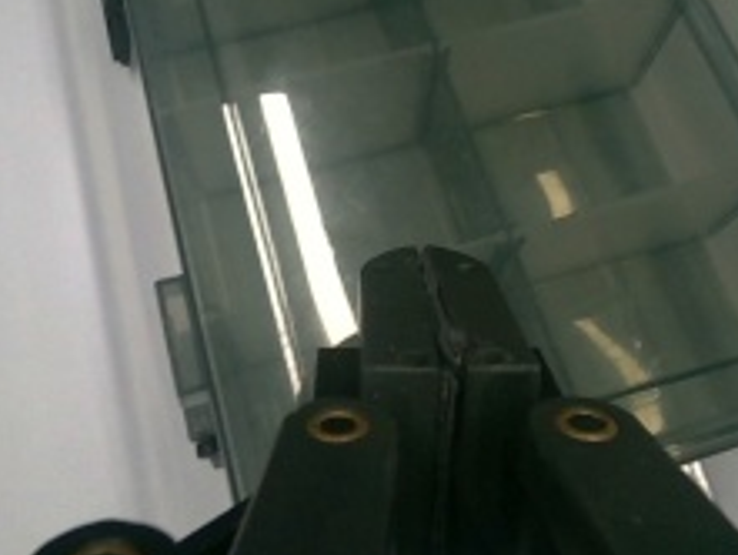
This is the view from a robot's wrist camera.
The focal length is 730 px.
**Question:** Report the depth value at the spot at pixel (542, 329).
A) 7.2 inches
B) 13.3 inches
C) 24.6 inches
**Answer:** A

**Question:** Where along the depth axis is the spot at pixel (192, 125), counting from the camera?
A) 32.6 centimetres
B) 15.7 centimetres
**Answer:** B

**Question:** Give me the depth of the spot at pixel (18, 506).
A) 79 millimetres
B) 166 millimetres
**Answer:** B

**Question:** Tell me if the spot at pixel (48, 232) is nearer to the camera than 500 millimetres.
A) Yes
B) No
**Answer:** A

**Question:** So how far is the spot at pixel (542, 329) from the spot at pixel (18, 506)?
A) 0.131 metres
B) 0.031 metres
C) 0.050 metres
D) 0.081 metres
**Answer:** A

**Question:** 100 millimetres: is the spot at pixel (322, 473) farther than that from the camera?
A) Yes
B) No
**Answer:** B

